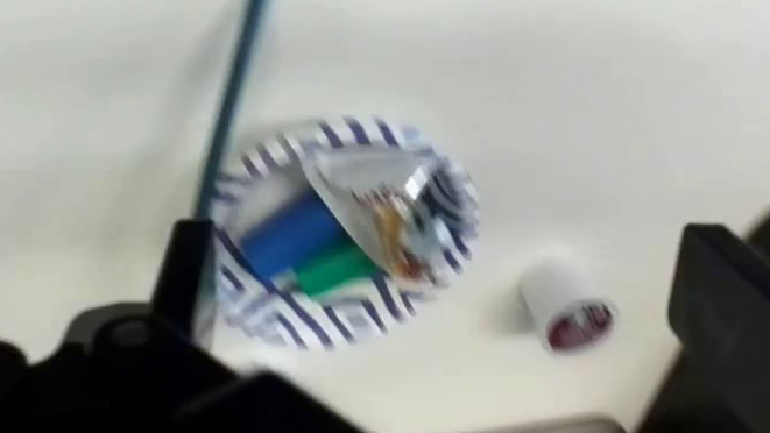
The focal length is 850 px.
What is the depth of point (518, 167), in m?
0.476
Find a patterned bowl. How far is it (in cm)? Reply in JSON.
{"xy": [344, 317], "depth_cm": 48.0}
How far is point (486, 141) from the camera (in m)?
0.460
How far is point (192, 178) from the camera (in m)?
0.439
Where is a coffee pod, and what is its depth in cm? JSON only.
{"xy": [563, 304], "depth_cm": 48.8}
